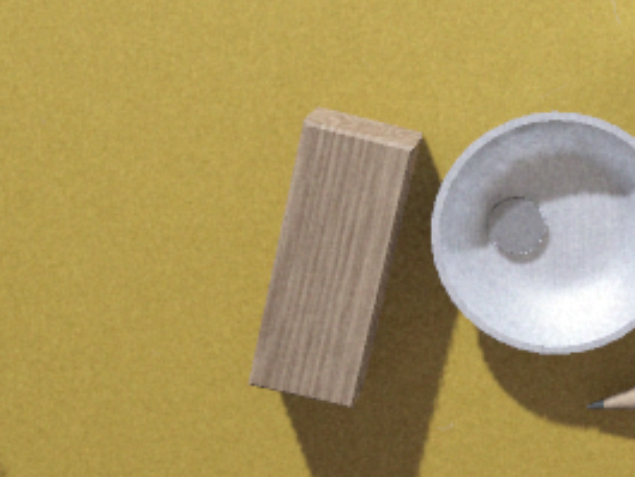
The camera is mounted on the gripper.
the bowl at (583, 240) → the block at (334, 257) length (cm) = 9.5
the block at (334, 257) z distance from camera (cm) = 46.6
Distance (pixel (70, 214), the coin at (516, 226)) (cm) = 17.2
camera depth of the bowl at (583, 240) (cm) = 47.3
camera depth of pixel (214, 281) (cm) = 50.9
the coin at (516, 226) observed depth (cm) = 47.4
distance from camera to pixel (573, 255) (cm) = 47.6
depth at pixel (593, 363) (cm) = 49.0
